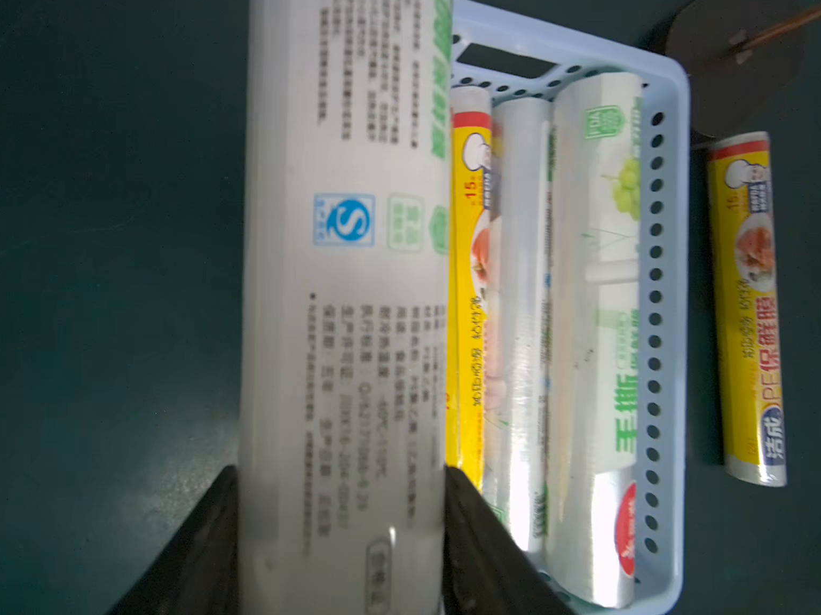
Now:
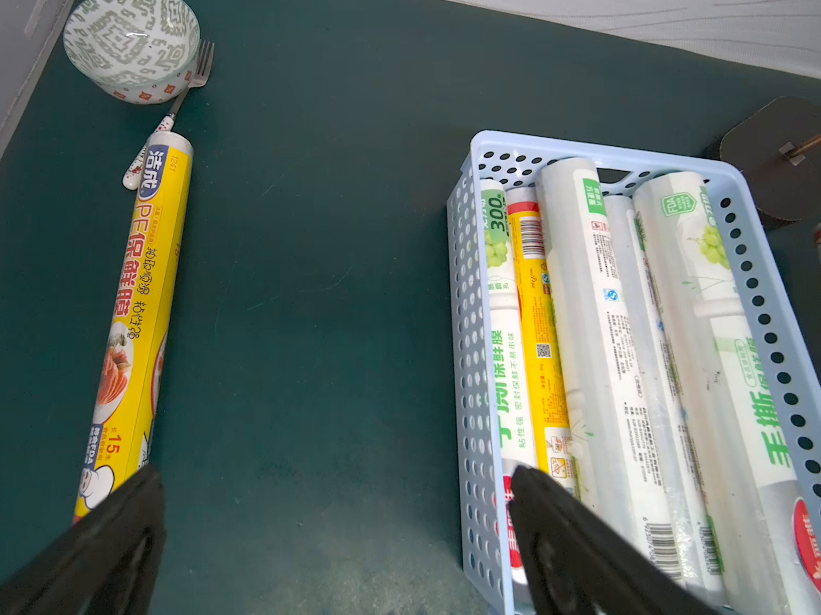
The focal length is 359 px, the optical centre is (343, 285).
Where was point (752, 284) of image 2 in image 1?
[655, 230]
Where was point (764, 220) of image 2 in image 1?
[692, 138]
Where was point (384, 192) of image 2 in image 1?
[205, 65]
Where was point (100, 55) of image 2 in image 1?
out of view
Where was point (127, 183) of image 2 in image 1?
out of view
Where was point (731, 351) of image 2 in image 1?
[611, 326]
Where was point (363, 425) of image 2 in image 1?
[169, 417]
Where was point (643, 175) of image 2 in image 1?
[572, 70]
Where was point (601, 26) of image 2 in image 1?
out of view
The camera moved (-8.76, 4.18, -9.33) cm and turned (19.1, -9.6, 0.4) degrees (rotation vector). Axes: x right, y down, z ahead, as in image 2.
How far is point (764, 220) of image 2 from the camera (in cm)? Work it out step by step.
In image 1: (692, 138)
Lens distortion: small, but non-square pixels can throw off triangulation
Depth ≈ 39.5 cm
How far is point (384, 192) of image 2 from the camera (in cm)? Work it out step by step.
In image 1: (205, 65)
Lens distortion: small, but non-square pixels can throw off triangulation
Depth ≈ 36.3 cm
